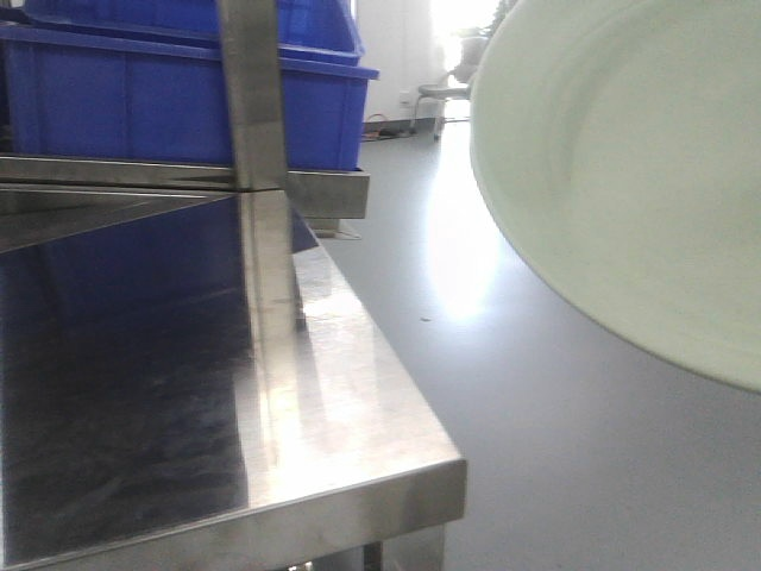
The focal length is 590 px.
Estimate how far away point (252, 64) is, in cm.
70.9
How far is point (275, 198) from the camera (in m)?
0.771
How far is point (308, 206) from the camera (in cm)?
84.9
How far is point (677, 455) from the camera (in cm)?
141.1
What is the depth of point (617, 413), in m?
1.555
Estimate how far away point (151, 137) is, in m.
0.782
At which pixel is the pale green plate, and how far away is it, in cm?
(601, 130), 24.1 cm
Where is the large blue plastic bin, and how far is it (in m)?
(63, 92), 0.732 m
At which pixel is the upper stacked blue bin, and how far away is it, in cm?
(303, 26), 109.8 cm
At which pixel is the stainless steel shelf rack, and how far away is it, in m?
(61, 198), 0.717 m
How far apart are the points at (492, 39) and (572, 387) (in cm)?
157.7
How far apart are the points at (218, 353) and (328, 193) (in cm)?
50.2
